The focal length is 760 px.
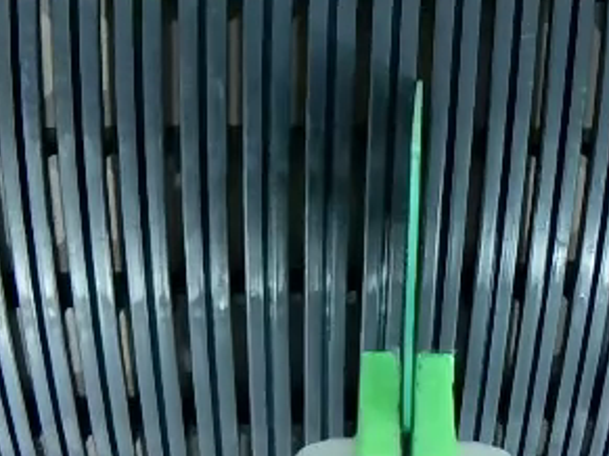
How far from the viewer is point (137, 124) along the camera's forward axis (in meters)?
0.187

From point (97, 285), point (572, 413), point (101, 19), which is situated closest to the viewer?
point (101, 19)

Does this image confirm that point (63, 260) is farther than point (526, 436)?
No

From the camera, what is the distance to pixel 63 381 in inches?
8.18

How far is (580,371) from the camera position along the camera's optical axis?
8.66 inches

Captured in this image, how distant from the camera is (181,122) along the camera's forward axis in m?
0.186

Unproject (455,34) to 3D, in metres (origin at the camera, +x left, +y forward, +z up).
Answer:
(-0.038, 0.185, 0.050)

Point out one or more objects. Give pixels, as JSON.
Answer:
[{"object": "thin flat green circuit board", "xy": [413, 220]}]

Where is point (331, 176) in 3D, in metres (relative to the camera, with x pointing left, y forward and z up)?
(-0.007, 0.195, 0.013)

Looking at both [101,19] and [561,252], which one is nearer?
[101,19]

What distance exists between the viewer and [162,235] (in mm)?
195

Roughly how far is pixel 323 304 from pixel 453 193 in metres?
0.047

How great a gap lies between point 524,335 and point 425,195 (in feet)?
0.180

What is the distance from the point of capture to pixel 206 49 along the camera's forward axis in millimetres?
181

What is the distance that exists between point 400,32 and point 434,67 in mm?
13

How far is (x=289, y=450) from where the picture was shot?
8.73 inches

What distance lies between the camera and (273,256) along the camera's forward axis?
0.201 meters

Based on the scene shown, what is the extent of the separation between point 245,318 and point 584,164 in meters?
0.105
